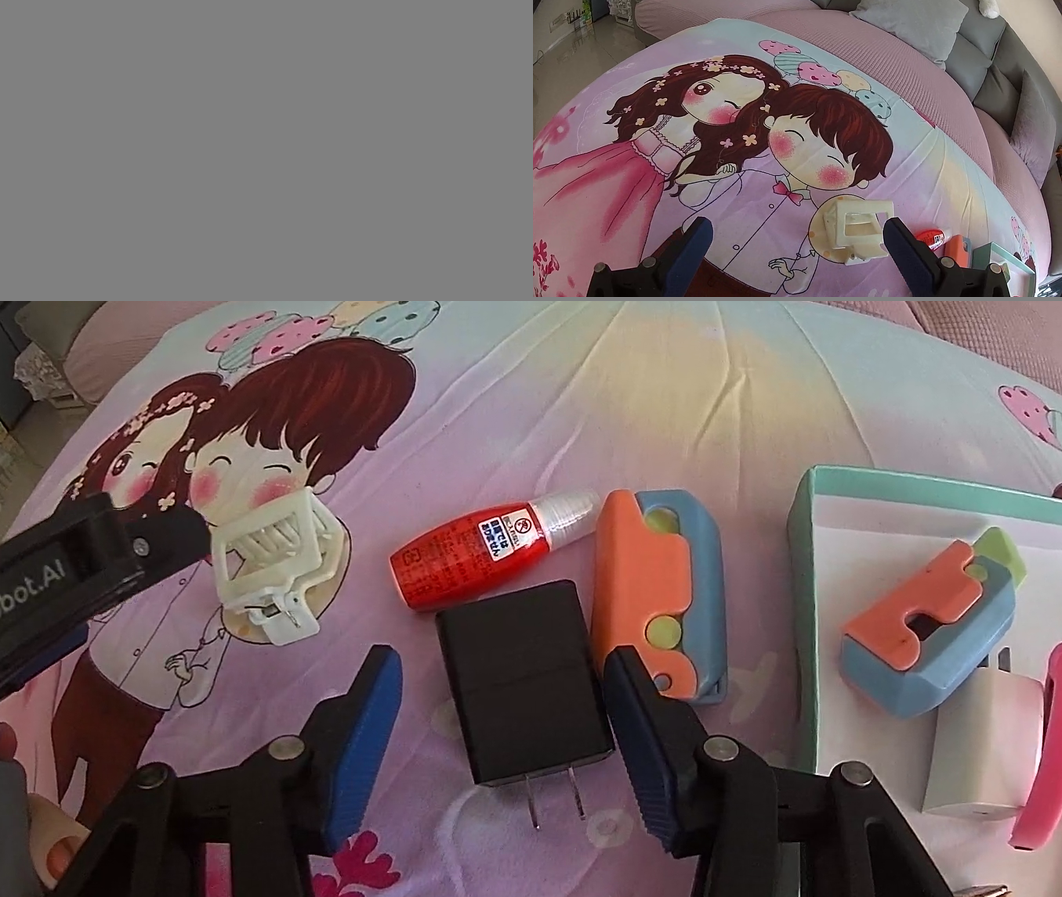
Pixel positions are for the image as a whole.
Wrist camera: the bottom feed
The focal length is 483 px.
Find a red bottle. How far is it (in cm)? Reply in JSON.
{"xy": [482, 554], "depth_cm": 15.5}
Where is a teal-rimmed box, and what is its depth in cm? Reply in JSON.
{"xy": [808, 604], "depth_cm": 11.5}
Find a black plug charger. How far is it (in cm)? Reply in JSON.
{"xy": [525, 683], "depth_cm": 12.0}
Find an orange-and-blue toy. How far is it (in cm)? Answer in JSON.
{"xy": [654, 597], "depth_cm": 13.3}
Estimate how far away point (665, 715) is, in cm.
8.5
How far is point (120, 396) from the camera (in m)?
0.338
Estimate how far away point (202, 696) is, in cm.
15.7
